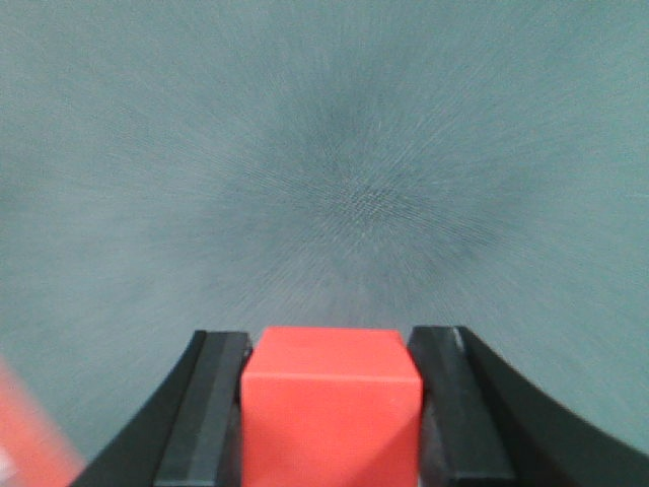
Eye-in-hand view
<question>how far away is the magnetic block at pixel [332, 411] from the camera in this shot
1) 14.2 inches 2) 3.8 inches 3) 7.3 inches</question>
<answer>2)</answer>
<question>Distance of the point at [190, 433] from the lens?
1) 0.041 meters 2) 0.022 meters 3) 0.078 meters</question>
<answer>3)</answer>
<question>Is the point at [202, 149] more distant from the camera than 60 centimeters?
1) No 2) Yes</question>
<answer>1)</answer>
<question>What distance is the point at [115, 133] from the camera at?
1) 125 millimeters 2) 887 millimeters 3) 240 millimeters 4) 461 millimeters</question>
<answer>3)</answer>
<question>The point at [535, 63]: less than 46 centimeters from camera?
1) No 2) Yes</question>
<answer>2)</answer>
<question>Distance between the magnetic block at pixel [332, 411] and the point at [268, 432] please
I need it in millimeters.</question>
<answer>13 millimeters</answer>
